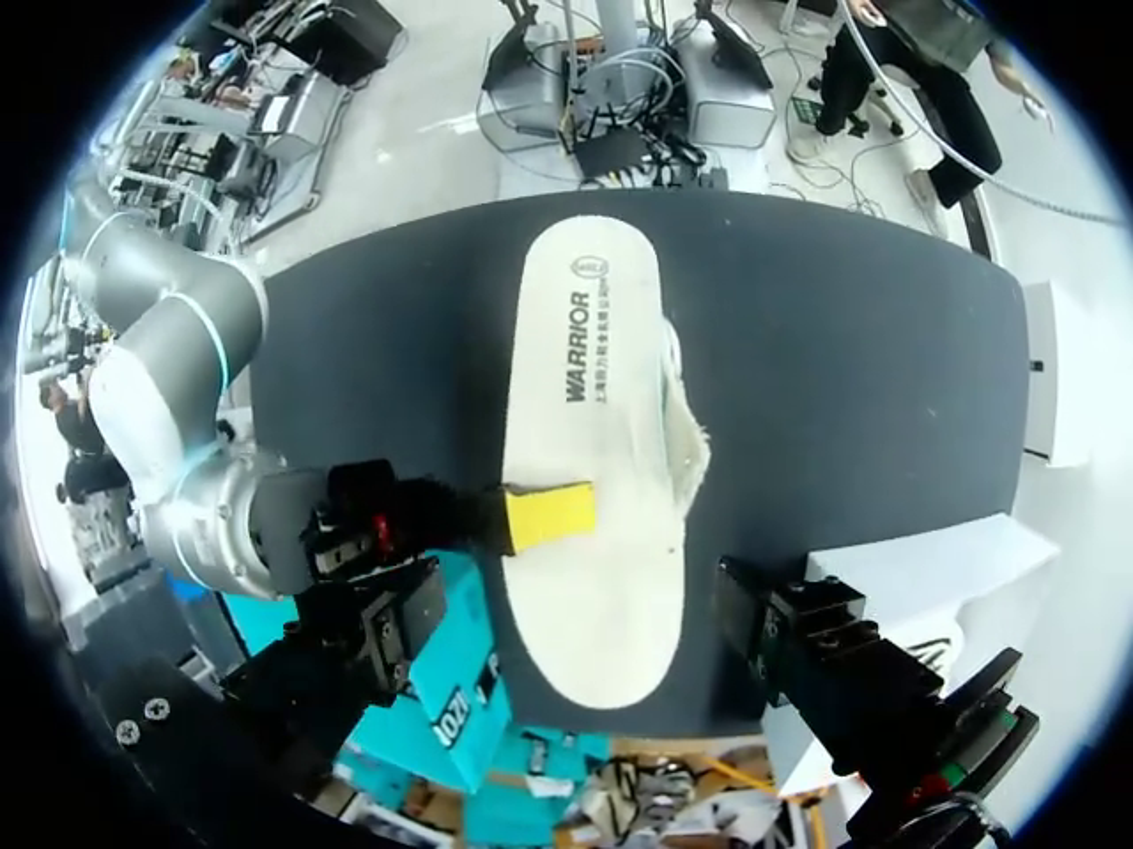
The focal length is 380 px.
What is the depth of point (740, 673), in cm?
36.1
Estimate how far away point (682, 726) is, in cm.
39.1
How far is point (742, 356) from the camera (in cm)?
30.6
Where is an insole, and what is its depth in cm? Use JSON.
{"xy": [595, 600], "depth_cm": 16.1}
